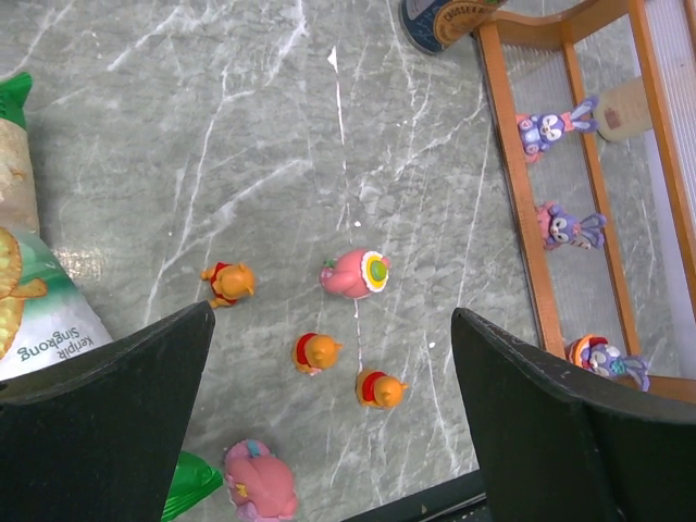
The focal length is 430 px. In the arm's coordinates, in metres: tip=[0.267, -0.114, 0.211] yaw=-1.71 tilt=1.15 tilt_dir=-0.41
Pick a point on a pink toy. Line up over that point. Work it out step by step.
Pink toy: pixel (259, 481)
Going straight down, the gripper lands at: (202, 329)
Gap right in the picture ~ 0.033 m
Gap up in the picture ~ -0.097 m
Picture right, in the arm's axes = (cos(yaw), sin(yaw)) = (cos(-1.71), sin(-1.71)) = (-0.139, -0.990)
Picture up, in the arm's axes = (-sin(yaw), cos(yaw)) = (0.990, -0.139)
Move = gap right * picture right + gap up * picture up = 0.033 * (-0.139, -0.990) + (-0.097) * (0.990, -0.139) = (-0.101, -0.019) m
Target = tip + move = (0.267, -0.114) + (-0.101, -0.019) = (0.166, -0.133) m
Distance to move = sqrt((-0.101)**2 + (-0.019)**2) = 0.103 m
Lined up to begin with (within 0.02 m)? 0.103 >= 0.02, so no
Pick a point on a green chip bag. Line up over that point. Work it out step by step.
Green chip bag: pixel (194, 481)
Going straight down, the gripper lands at: (202, 329)
Gap right in the picture ~ -0.011 m
Gap up in the picture ~ -0.089 m
Picture right, in the arm's axes = (cos(yaw), sin(yaw)) = (cos(-1.71), sin(-1.71)) = (-0.139, -0.990)
Picture up, in the arm's axes = (-sin(yaw), cos(yaw)) = (0.990, -0.139)
Move = gap right * picture right + gap up * picture up = -0.011 * (-0.139, -0.990) + (-0.089) * (0.990, -0.139) = (-0.087, 0.023) m
Target = tip + move = (0.267, -0.114) + (-0.087, 0.023) = (0.180, -0.091) m
Distance to move = sqrt((-0.087)**2 + 0.023**2) = 0.090 m
Lined up to begin with (within 0.02 m)? 0.090 >= 0.02, so no
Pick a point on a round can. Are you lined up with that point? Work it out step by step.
Round can: pixel (433, 24)
Going straight down, the gripper lands at: (202, 329)
Gap right in the picture ~ 0.192 m
Gap up in the picture ~ 0.313 m
Picture right, in the arm's axes = (cos(yaw), sin(yaw)) = (cos(-1.71), sin(-1.71)) = (-0.139, -0.990)
Picture up, in the arm's axes = (-sin(yaw), cos(yaw)) = (0.990, -0.139)
Move = gap right * picture right + gap up * picture up = 0.192 * (-0.139, -0.990) + 0.313 * (0.990, -0.139) = (0.283, -0.234) m
Target = tip + move = (0.267, -0.114) + (0.283, -0.234) = (0.550, -0.348) m
Distance to move = sqrt(0.283**2 + (-0.234)**2) = 0.367 m
Lined up (within 0.02 m)? 0.367 >= 0.02, so no
